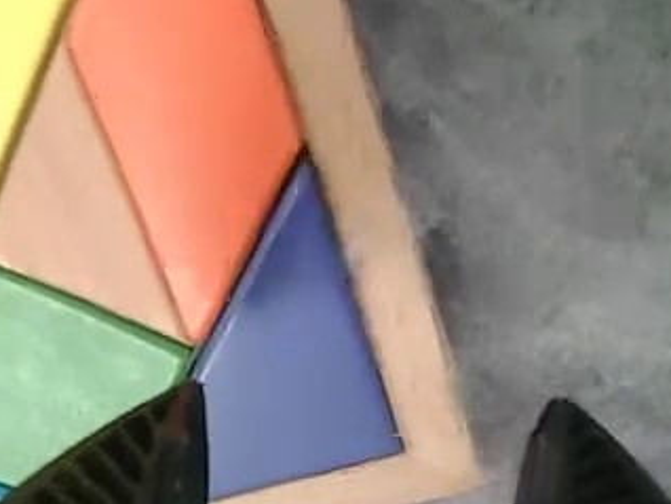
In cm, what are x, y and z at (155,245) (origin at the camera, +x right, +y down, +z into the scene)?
(-2.6, -0.1, 13.7)

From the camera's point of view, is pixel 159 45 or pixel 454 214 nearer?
pixel 159 45

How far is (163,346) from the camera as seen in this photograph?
0.467 feet

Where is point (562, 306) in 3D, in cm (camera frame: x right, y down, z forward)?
(3.5, 0.9, 15.3)

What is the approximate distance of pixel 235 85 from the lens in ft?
0.424

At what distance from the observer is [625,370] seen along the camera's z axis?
0.514ft

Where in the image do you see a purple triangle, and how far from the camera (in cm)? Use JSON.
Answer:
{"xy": [285, 363], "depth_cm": 14.5}

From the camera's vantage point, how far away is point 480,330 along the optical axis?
0.154 m

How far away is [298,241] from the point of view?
138 millimetres

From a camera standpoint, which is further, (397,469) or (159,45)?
(397,469)

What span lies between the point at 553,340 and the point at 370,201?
4.1 centimetres

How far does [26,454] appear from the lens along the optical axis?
0.149 m

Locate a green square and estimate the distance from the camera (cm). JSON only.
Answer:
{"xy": [43, 374], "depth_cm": 14.4}

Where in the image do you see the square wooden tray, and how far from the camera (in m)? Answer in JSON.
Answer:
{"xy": [317, 57], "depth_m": 0.129}

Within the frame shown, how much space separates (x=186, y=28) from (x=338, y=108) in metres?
0.023

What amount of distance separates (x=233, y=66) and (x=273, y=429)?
0.057 metres

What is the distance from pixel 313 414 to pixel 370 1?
0.203ft

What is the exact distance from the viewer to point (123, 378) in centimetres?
14.4

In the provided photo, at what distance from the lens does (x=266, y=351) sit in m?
0.144
